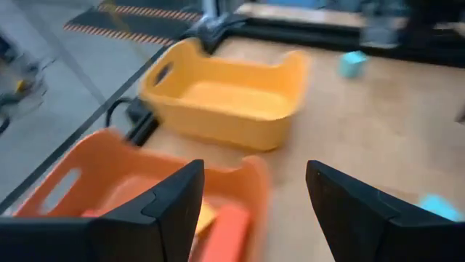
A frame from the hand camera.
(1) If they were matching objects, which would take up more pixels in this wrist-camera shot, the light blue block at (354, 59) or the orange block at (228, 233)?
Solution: the orange block
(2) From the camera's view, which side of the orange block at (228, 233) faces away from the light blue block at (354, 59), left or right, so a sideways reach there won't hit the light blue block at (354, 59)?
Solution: left
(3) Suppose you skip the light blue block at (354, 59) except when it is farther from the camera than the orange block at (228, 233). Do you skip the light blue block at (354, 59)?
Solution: no
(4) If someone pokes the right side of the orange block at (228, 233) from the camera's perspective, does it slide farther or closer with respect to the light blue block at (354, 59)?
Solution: farther
